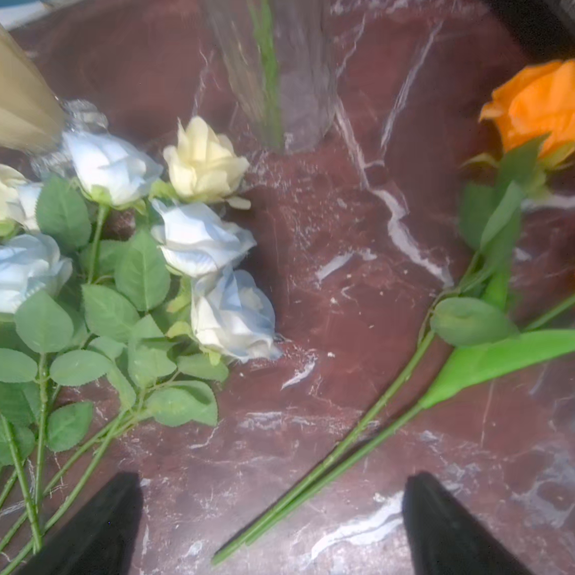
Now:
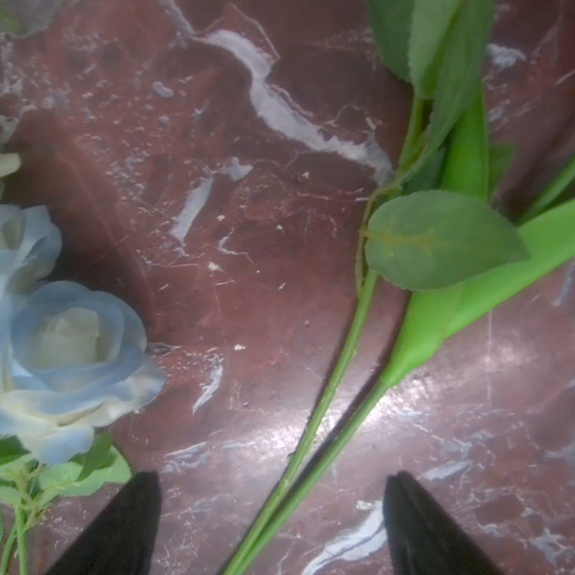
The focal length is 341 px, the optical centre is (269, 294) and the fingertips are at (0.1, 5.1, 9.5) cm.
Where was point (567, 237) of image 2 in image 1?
[539, 347]
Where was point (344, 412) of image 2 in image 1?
[385, 420]
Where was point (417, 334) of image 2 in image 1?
[448, 378]
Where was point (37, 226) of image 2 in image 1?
[251, 239]
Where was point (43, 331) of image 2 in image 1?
[242, 290]
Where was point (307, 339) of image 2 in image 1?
[376, 364]
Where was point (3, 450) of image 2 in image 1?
[179, 349]
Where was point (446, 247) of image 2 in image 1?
[477, 328]
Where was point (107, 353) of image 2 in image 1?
[267, 316]
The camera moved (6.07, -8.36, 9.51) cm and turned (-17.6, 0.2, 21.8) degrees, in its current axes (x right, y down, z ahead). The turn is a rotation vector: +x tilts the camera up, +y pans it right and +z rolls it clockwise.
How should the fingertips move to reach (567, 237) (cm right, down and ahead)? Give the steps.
Same point in image 1: (539, 347)
Lens distortion: small, but non-square pixels can throw off triangulation
Depth ~ 11.5 cm
Right of the camera = (x - centre x) * depth / focal length = (567 - 269) * 11.5 / 341 = 10.0 cm
Down from the camera = (y - centre y) * depth / focal length = (237 - 294) * 11.5 / 341 = -1.9 cm
From the fingertips = (right, down, depth) - fingertips = (10.0, -1.9, 11.5) - (0.1, 5.1, 9.5) = (9.9, -7.0, 2.0) cm
Is that point where the fingertips would close? no
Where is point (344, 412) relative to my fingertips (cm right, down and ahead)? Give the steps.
Same point in image 1: (385, 420)
Lens distortion: small
Corrected for the turn = (385, 420) rotated by (17.6, -0.2, -21.8) degrees = (396, 264)
Disparity in y = 264 - 412 = -148 px
Pixels from centre = 264 - 294 = -30 px
Depth = (focal length * move down - pixels from centre * move ahead) / disparity = (341 * (-8.36) - (-30) * 9.51) / (-148) = (-2850.76 - (-285.3)) / (-148) = -2565.46 / (-148) = 17.3 cm
Right of the camera ~ 3.8 cm
Down from the camera ~ 5.6 cm
From the fingertips = (right, down, depth) - fingertips = (3.8, 5.6, 17.3) - (0.1, 5.1, 9.5) = (3.7, 0.5, 7.8) cm
Is that point where the fingertips would close? no
